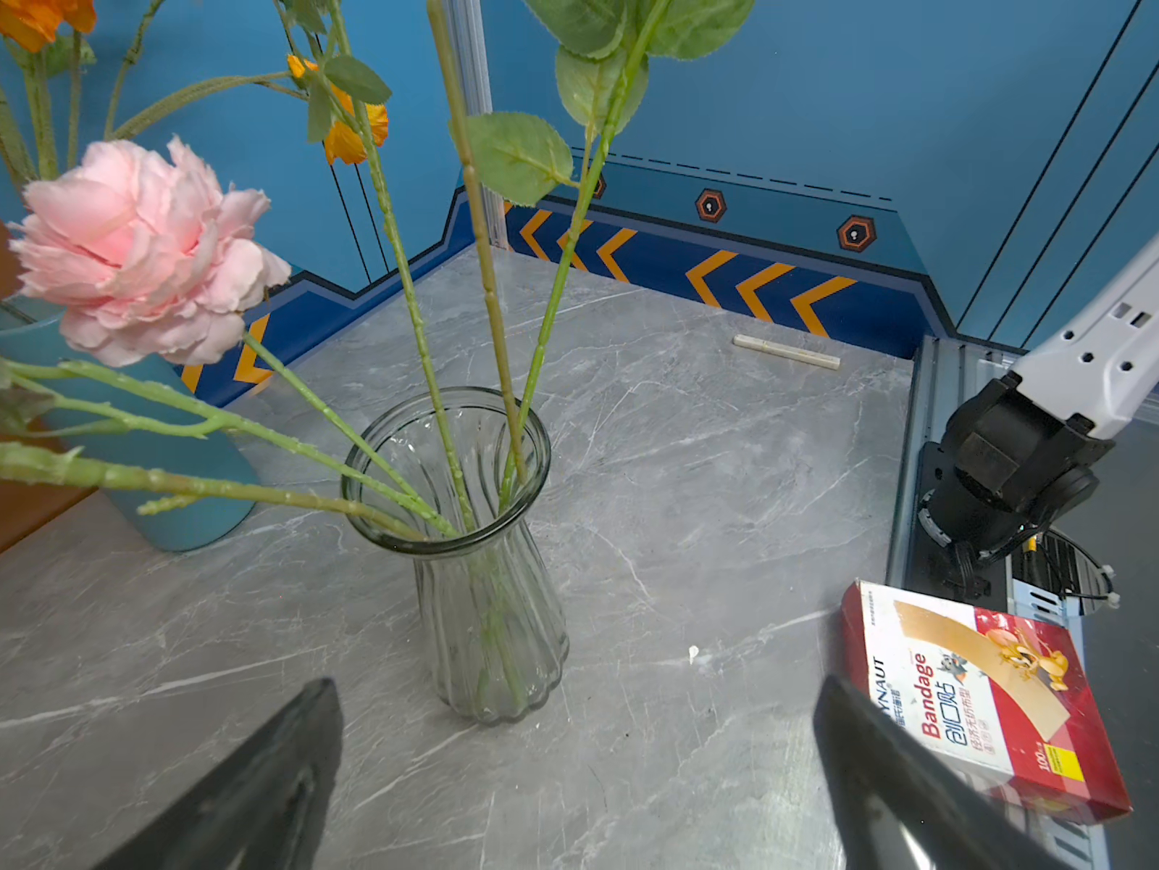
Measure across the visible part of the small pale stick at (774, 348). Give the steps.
Actual span ≈ 13.6 cm
Endpoints: (732, 338), (839, 365)
Span in the image = √((839 - 732)² + (365 - 338)²) = 110 px
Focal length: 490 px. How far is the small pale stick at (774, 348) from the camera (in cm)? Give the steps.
Depth = focal length × actual span / span in the image = 490 × 13.6 / 110 = 60.6 cm
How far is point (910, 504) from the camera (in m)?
0.47
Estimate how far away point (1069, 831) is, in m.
0.30
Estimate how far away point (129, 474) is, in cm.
12.2
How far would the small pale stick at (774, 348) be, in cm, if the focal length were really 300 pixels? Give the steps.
Depth = focal length × actual span / span in the image = 300 × 13.6 / 110 = 37.1 cm
